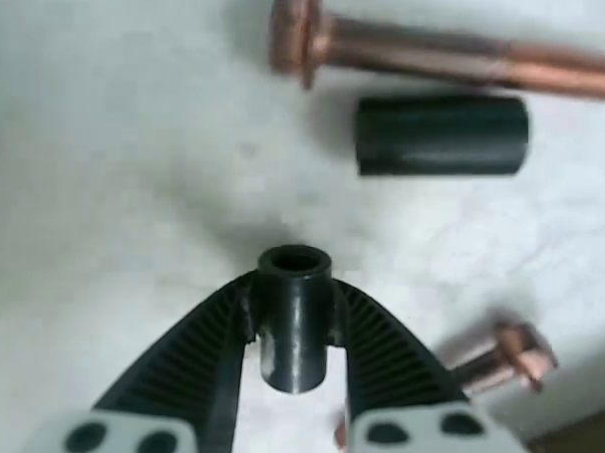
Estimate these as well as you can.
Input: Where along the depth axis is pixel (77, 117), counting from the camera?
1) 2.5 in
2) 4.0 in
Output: 2) 4.0 in
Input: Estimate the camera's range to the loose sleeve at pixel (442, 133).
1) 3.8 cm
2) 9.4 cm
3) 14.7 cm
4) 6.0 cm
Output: 2) 9.4 cm
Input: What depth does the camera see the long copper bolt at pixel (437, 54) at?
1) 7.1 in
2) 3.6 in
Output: 2) 3.6 in
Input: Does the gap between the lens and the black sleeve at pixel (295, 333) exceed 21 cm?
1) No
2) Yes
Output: 1) No
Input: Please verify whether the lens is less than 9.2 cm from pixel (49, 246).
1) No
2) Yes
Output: 1) No
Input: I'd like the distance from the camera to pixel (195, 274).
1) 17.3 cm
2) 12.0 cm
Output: 2) 12.0 cm
